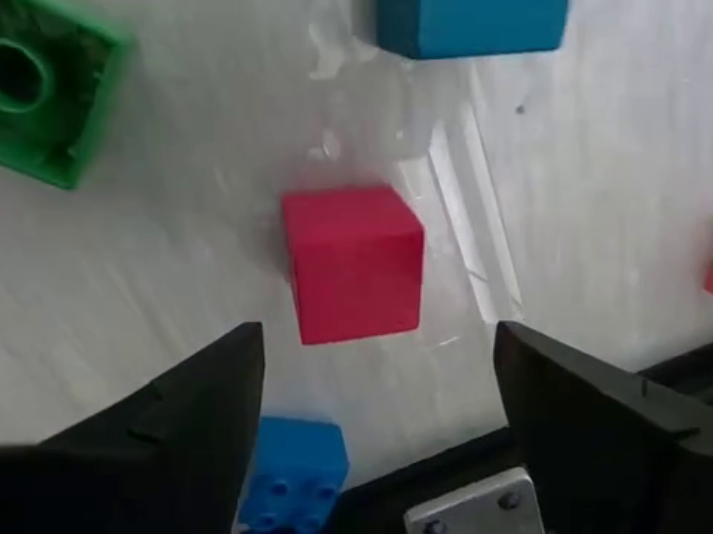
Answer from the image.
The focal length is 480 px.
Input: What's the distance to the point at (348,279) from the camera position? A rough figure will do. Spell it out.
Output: One hundred twelve millimetres
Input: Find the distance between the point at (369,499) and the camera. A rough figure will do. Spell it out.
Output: One hundred eighty-nine millimetres
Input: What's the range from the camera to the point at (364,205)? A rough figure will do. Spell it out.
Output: One hundred twenty-four millimetres
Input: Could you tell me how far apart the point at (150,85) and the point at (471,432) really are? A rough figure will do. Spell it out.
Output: One hundred sixty-six millimetres
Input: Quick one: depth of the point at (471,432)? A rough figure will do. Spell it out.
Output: One hundred ninety-four millimetres
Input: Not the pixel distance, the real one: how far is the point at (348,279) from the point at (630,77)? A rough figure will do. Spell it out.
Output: Ninety-nine millimetres
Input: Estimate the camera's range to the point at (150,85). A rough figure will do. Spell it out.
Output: One hundred twelve millimetres
